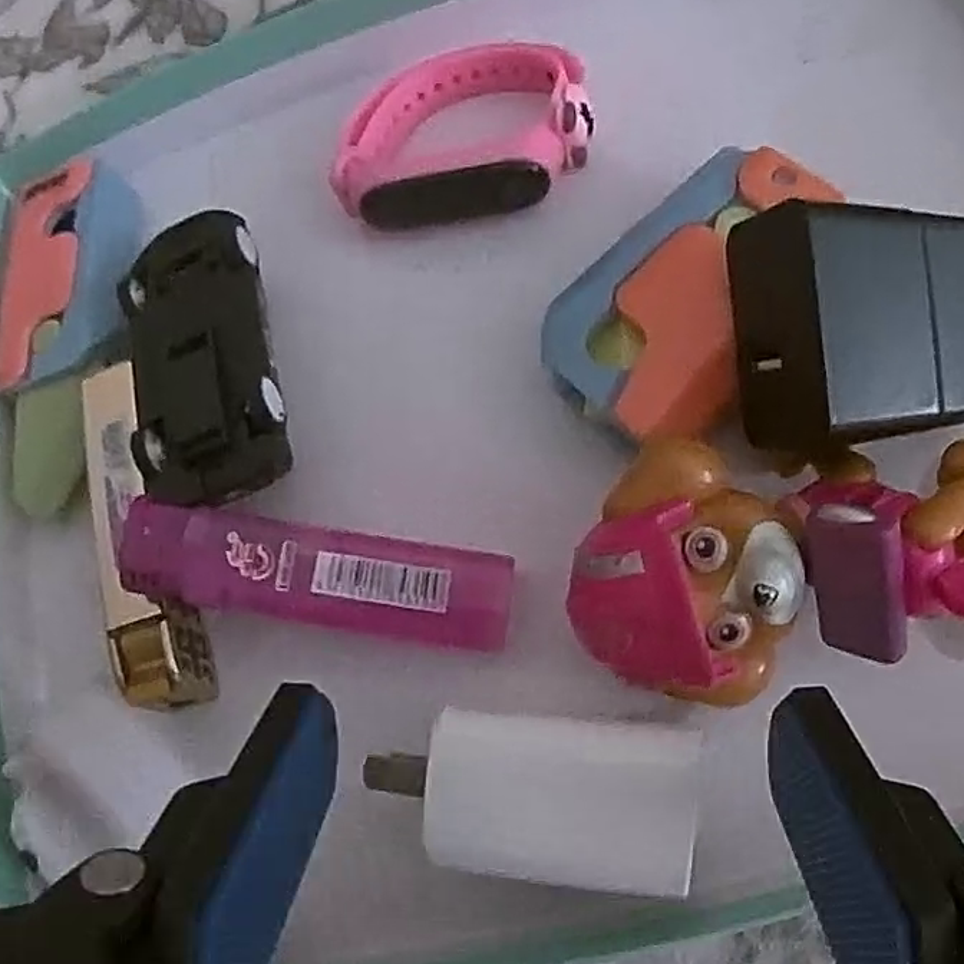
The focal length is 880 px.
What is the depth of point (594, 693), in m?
0.171
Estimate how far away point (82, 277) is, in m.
0.209
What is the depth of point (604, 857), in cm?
12.4
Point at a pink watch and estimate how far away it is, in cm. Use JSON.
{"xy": [472, 149], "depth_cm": 19.8}
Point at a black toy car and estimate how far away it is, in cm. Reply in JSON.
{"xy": [210, 357], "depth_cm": 18.2}
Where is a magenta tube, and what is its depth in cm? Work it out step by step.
Pixel: (317, 577)
Opposite edges: (303, 625), (319, 527)
Size in pixels = sqrt((319 - 303)^2 + (625 - 527)^2) = 99 px
Real size ≈ 2.0 cm
Distance = focal length * real size / size in pixels = 880 * 2.0 / 99 = 17.8 cm
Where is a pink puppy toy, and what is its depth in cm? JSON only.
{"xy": [723, 591], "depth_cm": 14.2}
